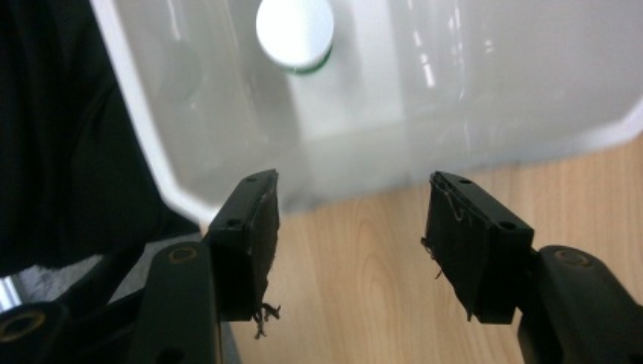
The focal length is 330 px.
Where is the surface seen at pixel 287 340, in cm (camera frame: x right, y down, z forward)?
(-2.8, 13.4, 27.8)

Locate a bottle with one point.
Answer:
(294,31)

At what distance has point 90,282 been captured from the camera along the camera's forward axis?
1.408 feet

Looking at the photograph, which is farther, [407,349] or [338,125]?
[407,349]

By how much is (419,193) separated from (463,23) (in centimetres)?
12.1

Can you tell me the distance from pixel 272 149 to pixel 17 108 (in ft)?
0.58

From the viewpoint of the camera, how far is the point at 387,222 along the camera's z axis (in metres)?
0.26

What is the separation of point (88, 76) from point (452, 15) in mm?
277

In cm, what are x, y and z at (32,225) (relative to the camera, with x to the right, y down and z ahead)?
(-22.7, 3.4, 25.8)

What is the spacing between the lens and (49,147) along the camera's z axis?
0.798 ft

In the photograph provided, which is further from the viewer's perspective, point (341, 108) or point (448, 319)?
point (448, 319)

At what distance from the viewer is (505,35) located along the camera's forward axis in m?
0.21

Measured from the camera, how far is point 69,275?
3.000ft

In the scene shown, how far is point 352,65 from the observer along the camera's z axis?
225 mm

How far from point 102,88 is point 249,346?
0.24m

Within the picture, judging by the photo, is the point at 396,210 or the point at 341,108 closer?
the point at 341,108

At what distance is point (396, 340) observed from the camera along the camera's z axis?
280 millimetres

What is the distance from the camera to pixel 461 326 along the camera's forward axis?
0.914 ft
